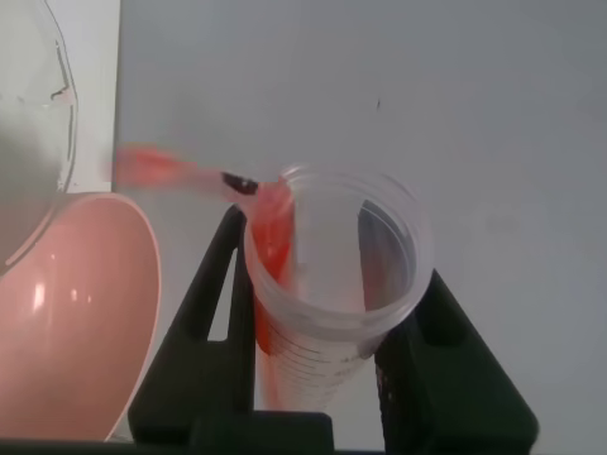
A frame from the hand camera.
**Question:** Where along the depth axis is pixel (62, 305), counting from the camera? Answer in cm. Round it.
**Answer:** 24 cm.

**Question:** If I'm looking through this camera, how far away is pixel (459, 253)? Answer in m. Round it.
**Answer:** 0.30 m.

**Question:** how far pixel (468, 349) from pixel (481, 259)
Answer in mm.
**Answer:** 234 mm.

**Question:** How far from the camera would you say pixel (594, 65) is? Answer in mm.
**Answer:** 263 mm.

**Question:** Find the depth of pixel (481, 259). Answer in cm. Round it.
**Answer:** 29 cm.

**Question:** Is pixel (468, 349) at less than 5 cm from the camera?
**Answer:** No.

